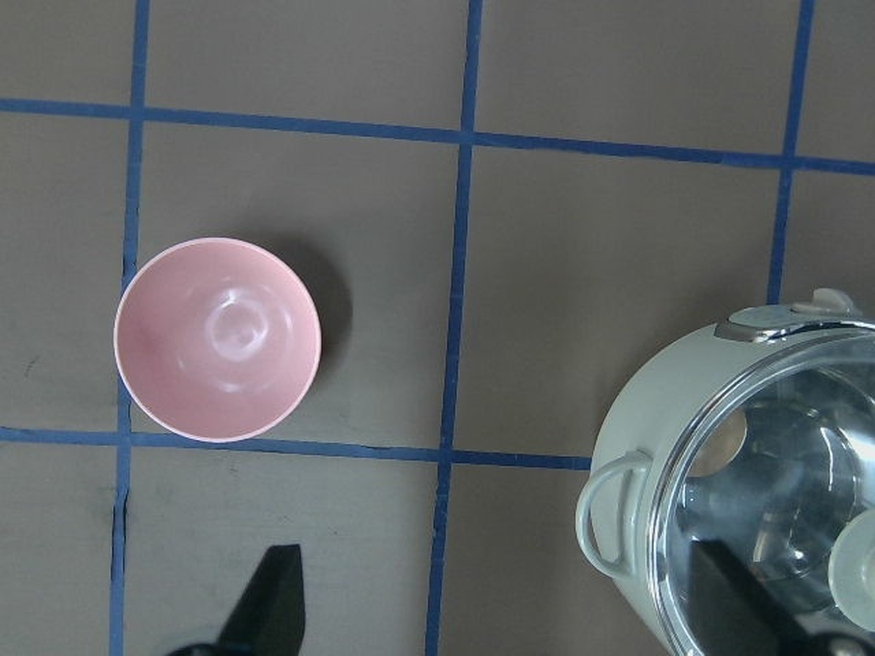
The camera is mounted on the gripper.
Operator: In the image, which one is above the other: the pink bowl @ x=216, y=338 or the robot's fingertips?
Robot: In the image, the pink bowl @ x=216, y=338 is above the robot's fingertips.
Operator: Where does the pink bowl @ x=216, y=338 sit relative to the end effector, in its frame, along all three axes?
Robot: 0.176 m to the left, 0.020 m up and 0.303 m forward to get there.
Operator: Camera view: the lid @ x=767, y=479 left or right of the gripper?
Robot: It's right for the lid @ x=767, y=479.
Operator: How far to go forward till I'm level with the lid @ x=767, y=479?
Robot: 0.278 m forward.
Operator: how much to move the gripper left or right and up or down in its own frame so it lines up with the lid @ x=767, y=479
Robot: In the gripper frame, pointing the fingers straight at the lid @ x=767, y=479 calls for a shift of 0.218 m to the right and 0.077 m down.
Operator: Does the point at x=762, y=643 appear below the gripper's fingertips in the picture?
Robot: Yes.
